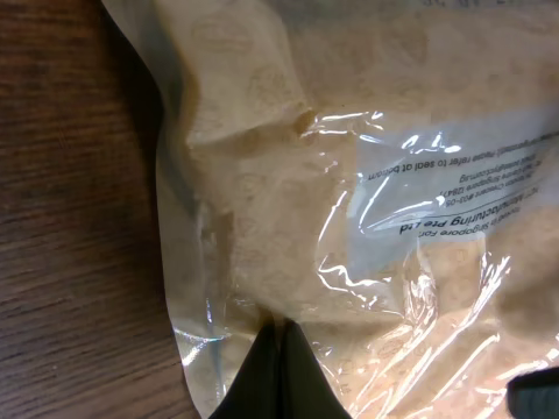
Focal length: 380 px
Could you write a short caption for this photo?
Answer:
A robot's black gripper reaches toward a shiny sealed plastic packet on a dark wooden surface.
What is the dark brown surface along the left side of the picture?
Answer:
A wooden surface, such as a tabletop
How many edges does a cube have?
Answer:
Twelve
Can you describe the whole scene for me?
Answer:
A tan, glossy plastic packet with a pale printed label fills most of the view, lying on dark brown wood. Black gripper parts show at the bottom and right edges, and bright reflections run along the creases in the plastic.
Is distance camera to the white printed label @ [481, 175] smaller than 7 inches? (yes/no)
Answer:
Yes.
